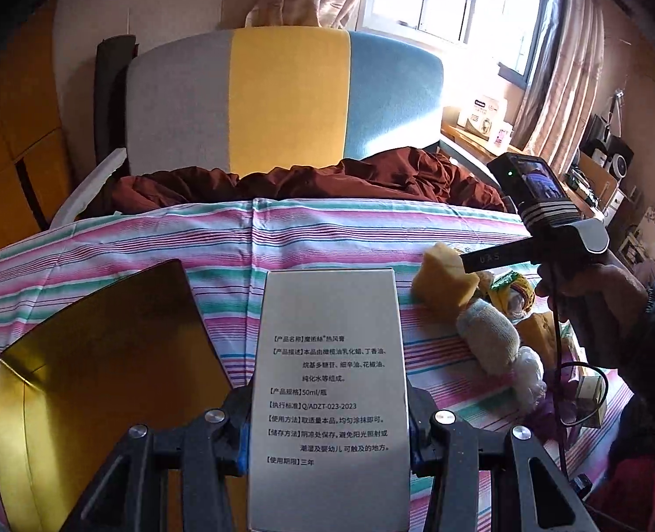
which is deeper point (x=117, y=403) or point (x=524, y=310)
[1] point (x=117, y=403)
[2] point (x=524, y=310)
2
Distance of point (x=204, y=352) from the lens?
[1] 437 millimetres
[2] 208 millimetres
2
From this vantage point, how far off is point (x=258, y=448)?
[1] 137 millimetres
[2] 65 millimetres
2
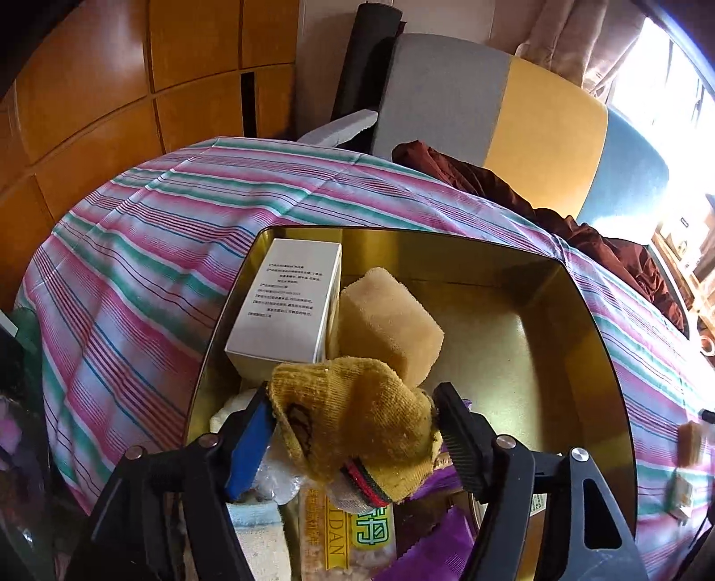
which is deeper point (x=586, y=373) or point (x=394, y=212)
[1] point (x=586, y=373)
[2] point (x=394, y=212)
2
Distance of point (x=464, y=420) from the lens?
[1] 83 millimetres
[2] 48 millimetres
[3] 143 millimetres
1
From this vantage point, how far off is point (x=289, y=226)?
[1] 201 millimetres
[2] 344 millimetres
1
